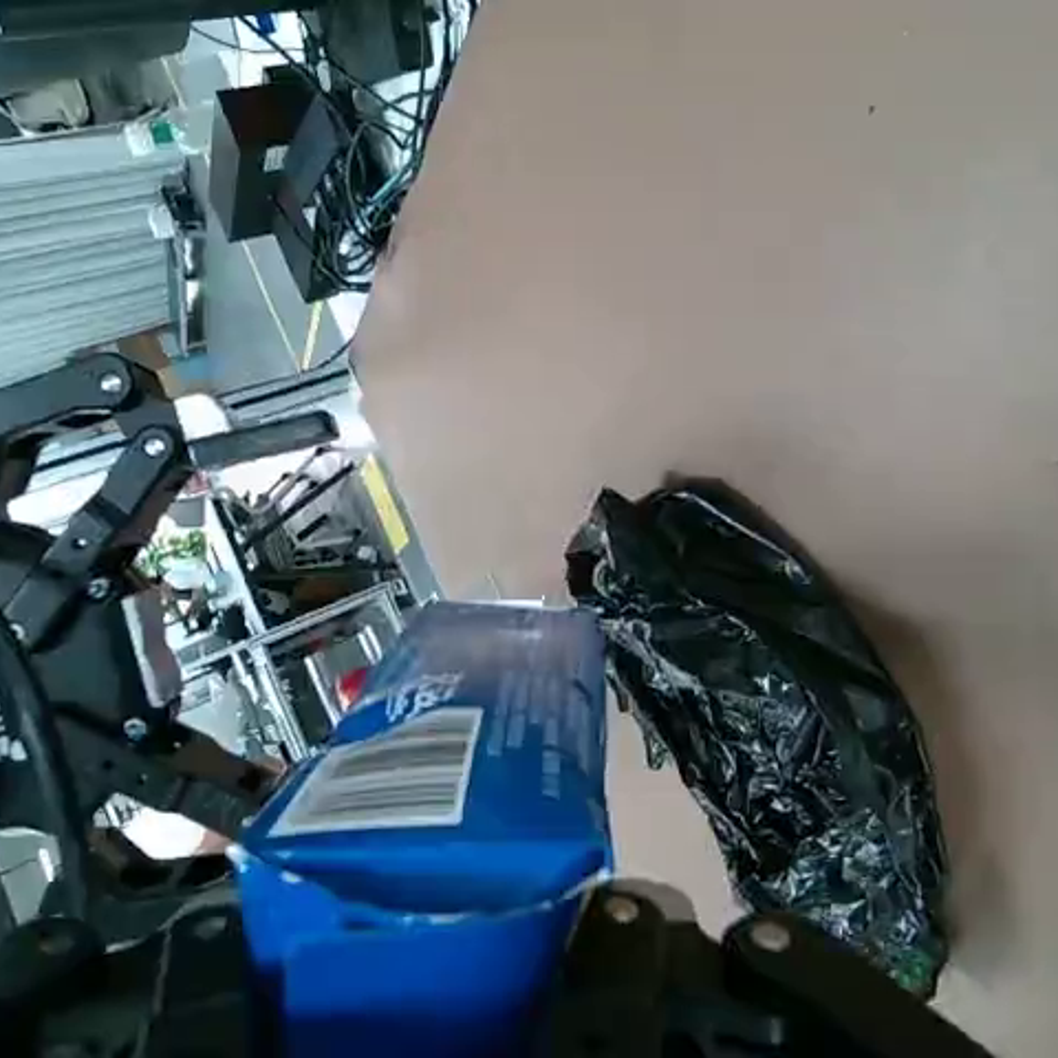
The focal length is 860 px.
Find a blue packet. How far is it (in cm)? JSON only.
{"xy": [415, 871], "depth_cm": 9.8}
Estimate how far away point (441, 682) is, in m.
0.15
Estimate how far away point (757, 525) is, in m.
0.61
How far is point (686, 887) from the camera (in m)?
0.92
